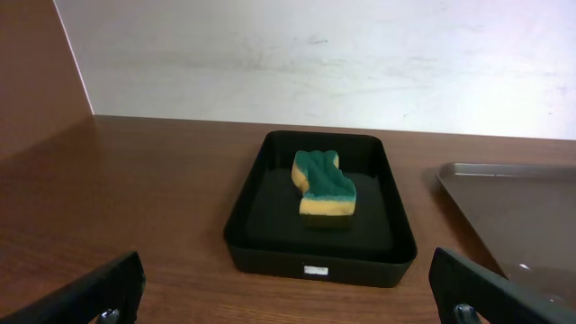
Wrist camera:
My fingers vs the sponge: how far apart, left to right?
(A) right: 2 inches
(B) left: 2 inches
A
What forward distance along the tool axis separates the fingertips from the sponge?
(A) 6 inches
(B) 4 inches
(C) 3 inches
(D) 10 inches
D
